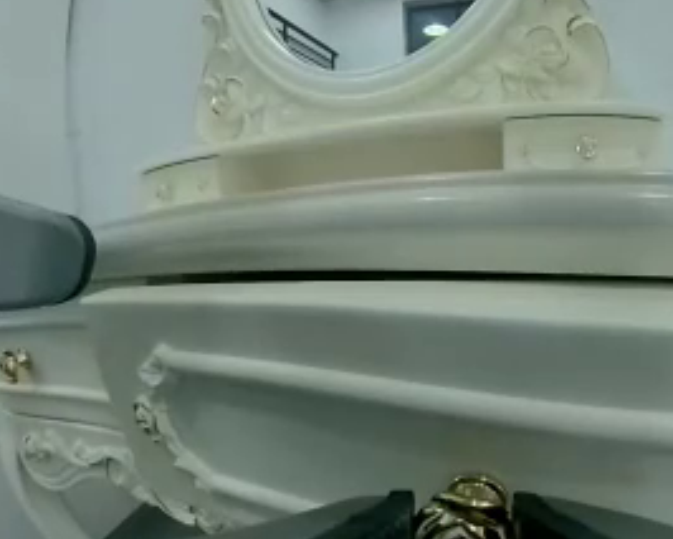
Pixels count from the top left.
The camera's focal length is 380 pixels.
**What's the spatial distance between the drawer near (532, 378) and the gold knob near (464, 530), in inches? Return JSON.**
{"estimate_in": 1.8}

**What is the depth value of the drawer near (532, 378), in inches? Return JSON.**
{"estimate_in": 3.3}

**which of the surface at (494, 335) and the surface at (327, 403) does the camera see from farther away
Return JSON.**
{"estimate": "surface at (327, 403)"}

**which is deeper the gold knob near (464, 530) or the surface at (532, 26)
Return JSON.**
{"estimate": "surface at (532, 26)"}

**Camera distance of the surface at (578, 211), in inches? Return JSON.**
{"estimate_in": 3.8}

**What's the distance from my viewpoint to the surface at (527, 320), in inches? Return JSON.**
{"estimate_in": 3.4}

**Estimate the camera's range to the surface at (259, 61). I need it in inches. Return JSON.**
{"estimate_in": 23.9}

